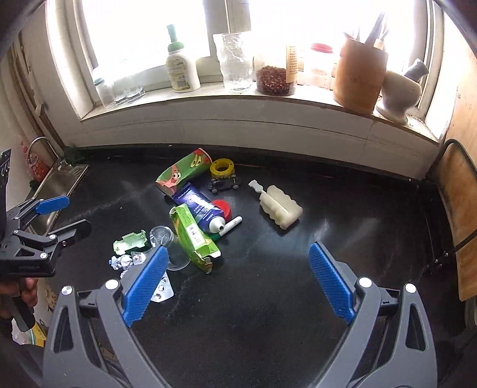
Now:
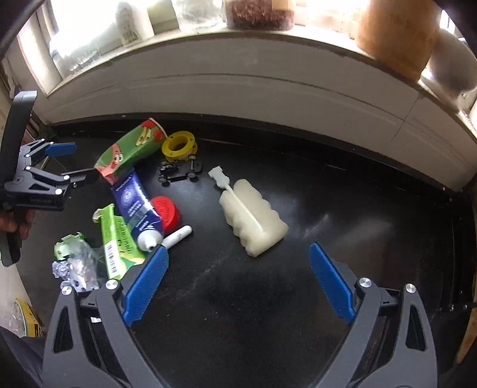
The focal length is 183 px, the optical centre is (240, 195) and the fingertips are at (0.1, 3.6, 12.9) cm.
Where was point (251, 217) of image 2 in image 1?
[280, 206]
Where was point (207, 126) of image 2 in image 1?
[239, 155]
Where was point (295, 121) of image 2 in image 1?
[298, 149]
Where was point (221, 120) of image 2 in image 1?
[250, 150]
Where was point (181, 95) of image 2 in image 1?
[223, 133]
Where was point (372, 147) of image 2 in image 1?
[349, 160]
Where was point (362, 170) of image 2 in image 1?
[345, 177]
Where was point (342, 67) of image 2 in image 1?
[324, 114]
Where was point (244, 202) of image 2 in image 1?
[274, 198]
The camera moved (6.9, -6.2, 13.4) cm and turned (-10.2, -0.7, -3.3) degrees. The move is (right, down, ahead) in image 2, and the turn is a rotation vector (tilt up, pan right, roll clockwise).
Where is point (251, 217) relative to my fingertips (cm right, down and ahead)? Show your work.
In image 1: (280, 206)
Lens distortion: small
With the camera's turn undone = (280, 206) rotated by (10.2, 0.7, 3.3) degrees = (283, 176)
Parallax in y = 176 - 217 = -41 px
Pixels from centre = 176 - 195 = -19 px
Depth = (focal length * move down - pixels from centre * move ahead) / parallax = (183 * (-6.2) - (-19) * 13.4) / (-41) = (-1134.6 - (-254.6)) / (-41) = -880 / (-41) = 21.5 cm
Right of the camera = (x - centre x) * depth / focal length = (251 - 240) * 21.5 / 183 = 1.3 cm
Down from the camera = (y - centre y) * depth / focal length = (217 - 195) * 21.5 / 183 = 2.6 cm
Offset = (right, down, depth) - fingertips = (1.3, 2.6, 21.5) - (0.1, 3.6, 12.9) = (1.2, -1.0, 8.6) cm
Between the fingers? no
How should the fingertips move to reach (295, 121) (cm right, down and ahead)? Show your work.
In image 1: (298, 149)
Lens distortion: too large to triangulate
Depth by eye: about 23.1 cm
Right of the camera: about 7.7 cm
Down from the camera: about -10.2 cm
Offset = (right, down, depth) - fingertips = (7.7, -10.2, 23.1) - (0.1, 3.6, 12.9) = (7.6, -13.8, 10.2) cm
Between the fingers? no
